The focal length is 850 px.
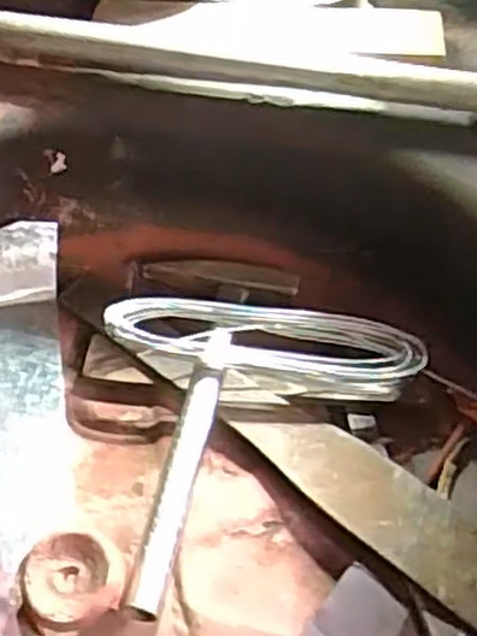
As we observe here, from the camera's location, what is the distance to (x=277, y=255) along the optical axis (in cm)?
67.5

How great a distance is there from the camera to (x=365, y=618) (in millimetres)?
535

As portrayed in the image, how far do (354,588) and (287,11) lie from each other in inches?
15.48

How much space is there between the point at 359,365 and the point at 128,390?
0.170 meters

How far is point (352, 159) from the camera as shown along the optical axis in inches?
23.56

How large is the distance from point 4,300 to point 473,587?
1.255 feet

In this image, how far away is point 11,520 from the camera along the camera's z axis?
55.2 cm

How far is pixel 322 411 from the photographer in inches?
24.56

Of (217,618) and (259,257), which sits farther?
(259,257)

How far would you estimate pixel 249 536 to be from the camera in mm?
563

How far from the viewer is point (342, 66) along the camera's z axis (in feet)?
1.868

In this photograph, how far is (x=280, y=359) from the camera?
60.4cm

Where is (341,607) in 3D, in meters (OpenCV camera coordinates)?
(0.062, 0.176, 0.539)

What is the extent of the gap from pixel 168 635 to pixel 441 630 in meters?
0.165

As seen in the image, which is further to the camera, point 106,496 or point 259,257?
point 259,257

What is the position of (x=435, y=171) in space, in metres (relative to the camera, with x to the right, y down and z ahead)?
(0.132, -0.098, 0.568)

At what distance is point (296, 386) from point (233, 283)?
0.096 m

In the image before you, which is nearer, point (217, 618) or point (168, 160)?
point (217, 618)

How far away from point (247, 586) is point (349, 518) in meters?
0.078

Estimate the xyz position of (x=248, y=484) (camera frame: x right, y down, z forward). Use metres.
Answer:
(0.006, 0.112, 0.586)

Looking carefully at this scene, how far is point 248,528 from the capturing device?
0.567m
